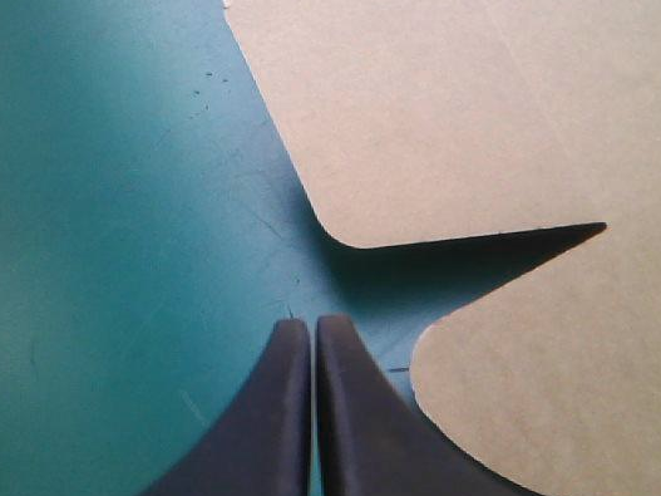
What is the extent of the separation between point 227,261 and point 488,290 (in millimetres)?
120

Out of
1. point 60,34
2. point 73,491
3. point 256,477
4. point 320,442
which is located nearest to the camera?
point 256,477

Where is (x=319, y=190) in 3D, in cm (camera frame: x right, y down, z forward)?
(-0.4, -2.3, 24.3)

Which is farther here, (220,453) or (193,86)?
(193,86)

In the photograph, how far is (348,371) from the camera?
0.10 m

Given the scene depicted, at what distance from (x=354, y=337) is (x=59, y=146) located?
11.01 inches

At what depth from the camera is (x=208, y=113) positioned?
1.090 ft

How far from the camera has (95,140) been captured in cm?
33.1

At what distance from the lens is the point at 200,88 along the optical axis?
34.0 centimetres

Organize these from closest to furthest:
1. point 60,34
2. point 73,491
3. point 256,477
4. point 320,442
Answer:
point 256,477, point 320,442, point 73,491, point 60,34

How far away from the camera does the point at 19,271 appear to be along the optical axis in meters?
0.30

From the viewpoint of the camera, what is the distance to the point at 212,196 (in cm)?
31.0

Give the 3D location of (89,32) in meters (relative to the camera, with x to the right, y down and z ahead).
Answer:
(-0.147, -0.132, 0.366)

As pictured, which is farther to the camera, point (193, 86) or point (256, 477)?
point (193, 86)

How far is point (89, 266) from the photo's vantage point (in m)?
0.30

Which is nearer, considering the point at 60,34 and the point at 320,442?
the point at 320,442

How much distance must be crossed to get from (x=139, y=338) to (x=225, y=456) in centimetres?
22.2

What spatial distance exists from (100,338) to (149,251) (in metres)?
0.05

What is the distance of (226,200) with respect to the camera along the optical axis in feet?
1.01

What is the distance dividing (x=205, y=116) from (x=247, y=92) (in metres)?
0.03

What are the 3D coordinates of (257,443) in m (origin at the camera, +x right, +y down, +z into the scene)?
(-0.009, 0.024, 0.077)

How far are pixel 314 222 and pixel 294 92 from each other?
0.231 feet

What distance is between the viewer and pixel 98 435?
267 millimetres
